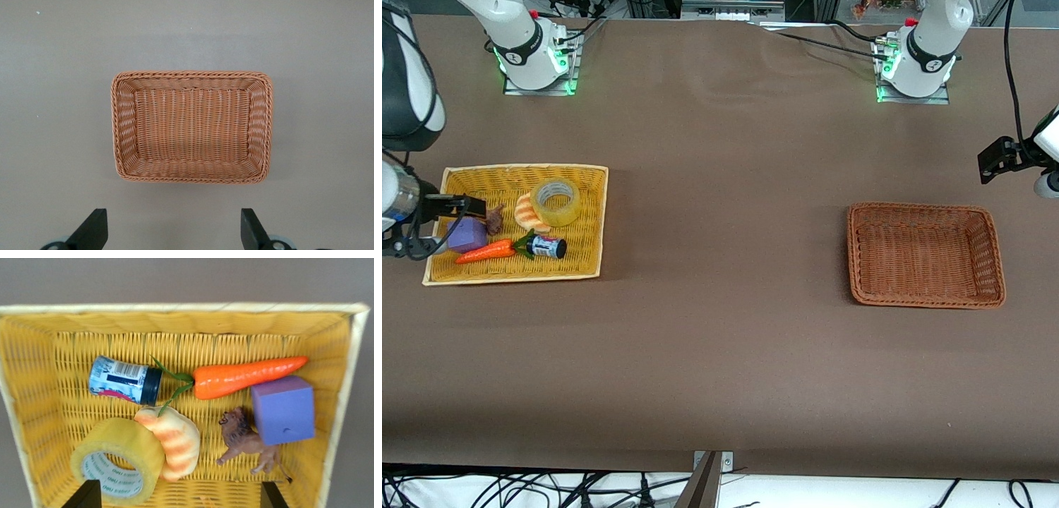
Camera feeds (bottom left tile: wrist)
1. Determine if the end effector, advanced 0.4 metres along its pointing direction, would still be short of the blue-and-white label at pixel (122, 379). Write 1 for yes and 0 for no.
0
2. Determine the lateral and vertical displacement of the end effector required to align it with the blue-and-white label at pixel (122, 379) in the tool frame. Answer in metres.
Before approaching the blue-and-white label at pixel (122, 379), the arm must first move 0.078 metres left and 0.053 metres up.
